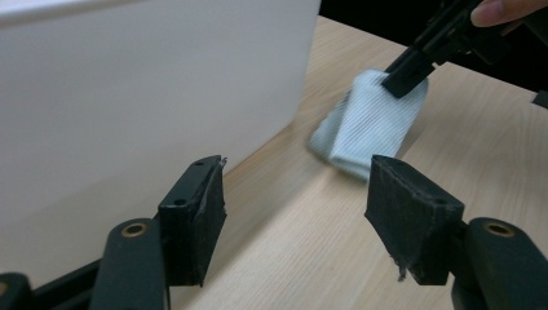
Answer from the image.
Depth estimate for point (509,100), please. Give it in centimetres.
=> 36.3 cm from the camera.
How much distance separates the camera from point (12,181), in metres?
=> Close to 0.106 m.
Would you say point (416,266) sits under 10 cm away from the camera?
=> Yep
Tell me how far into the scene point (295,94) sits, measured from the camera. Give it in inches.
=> Approximately 10.3 in.
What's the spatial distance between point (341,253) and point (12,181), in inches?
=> Around 7.1 in.
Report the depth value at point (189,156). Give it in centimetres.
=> It's about 18.2 cm away.
